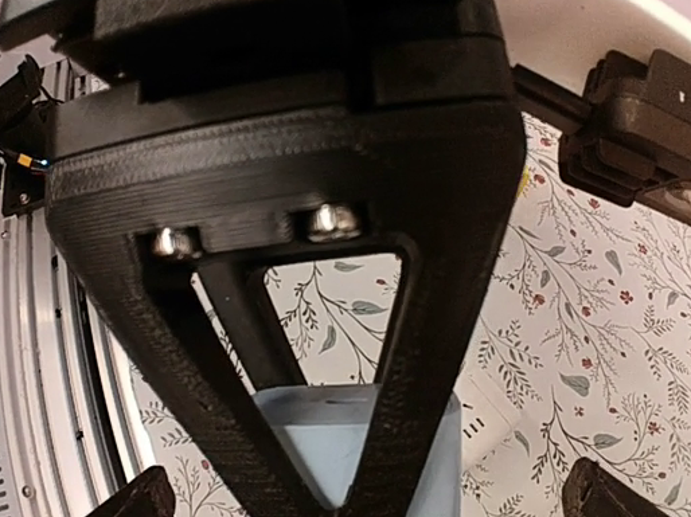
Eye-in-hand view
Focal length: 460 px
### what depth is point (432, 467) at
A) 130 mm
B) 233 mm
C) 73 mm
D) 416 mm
C

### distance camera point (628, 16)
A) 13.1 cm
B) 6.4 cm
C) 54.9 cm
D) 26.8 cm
B

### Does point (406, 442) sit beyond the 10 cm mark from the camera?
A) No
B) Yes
A

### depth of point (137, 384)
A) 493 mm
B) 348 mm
B

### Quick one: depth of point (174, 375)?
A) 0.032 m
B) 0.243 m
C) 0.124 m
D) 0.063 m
D

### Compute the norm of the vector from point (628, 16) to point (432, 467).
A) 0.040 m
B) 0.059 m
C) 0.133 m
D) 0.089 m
D

